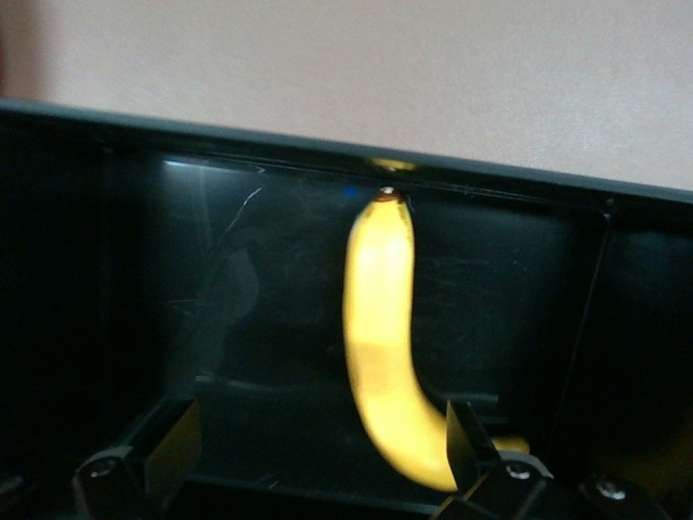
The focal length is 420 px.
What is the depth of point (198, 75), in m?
0.236
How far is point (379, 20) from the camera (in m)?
0.227
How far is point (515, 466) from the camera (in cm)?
10.6
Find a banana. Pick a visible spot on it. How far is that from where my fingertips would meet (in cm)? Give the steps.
Where the fingertips would meet: at (323, 423), depth ≈ 16.4 cm
Banana: at (405, 427), depth ≈ 23.2 cm
Forward = object depth − fingertip depth = 23.2 − 16.4 = 6.8 cm
Right of the fingertips ≈ 4.1 cm
Down from the fingertips ≈ 2.8 cm
Straight-line distance = √(forward² + right² + down²) = √(6.8² + 4.1² + 2.8²) = 8.4 cm
